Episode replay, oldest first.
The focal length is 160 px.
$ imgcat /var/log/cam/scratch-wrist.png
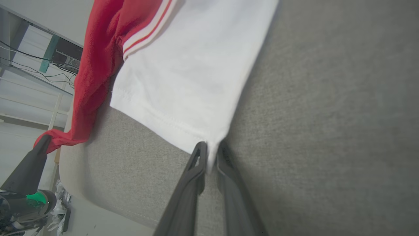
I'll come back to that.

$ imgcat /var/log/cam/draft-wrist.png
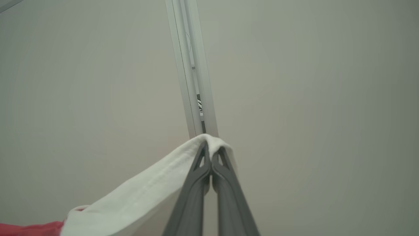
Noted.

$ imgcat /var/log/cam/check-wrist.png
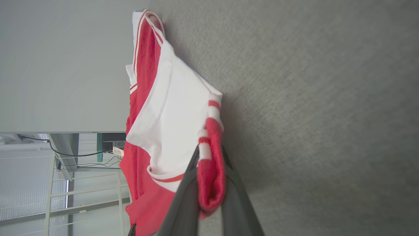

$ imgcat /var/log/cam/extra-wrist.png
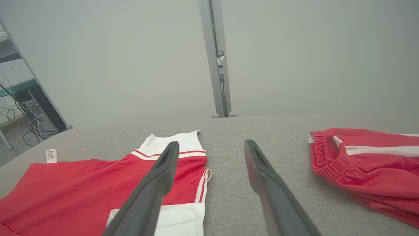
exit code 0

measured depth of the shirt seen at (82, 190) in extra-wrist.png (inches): 10
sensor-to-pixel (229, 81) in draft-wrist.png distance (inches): 15
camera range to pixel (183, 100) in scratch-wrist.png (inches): 4
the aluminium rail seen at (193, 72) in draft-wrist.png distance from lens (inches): 15
